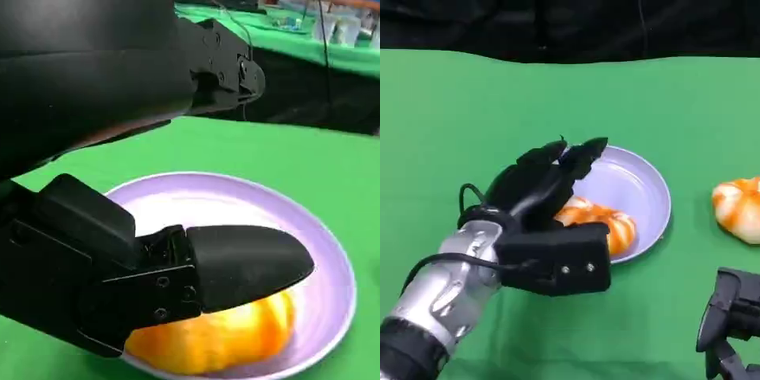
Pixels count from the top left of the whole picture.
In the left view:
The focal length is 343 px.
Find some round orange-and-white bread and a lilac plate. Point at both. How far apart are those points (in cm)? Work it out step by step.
Round orange-and-white bread: at (221, 338), depth ≈ 16.1 cm
Lilac plate: at (203, 203), depth ≈ 30.3 cm
Offset in the image plane ≈ 6.4 cm
Depth offset = 30.3 - 16.1 = 14.2 cm
Straight-line distance = √(offset in the image plane² + depth offset²) = √(6.4² + 14.2²) = 15.6 cm
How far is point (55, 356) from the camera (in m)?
0.18
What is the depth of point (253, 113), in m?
0.88
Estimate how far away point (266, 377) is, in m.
0.16
